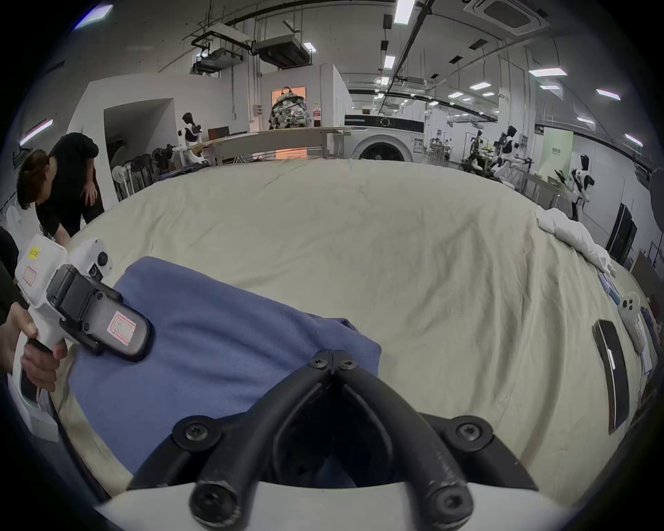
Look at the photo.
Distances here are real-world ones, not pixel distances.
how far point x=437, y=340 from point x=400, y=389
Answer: 0.048 m.
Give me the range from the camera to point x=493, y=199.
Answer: 0.410 m.
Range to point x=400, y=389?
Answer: 0.103 m.
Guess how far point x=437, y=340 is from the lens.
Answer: 0.127 m.
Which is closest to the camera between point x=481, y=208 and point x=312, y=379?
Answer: Point x=312, y=379.
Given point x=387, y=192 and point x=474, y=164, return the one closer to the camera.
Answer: Point x=387, y=192.
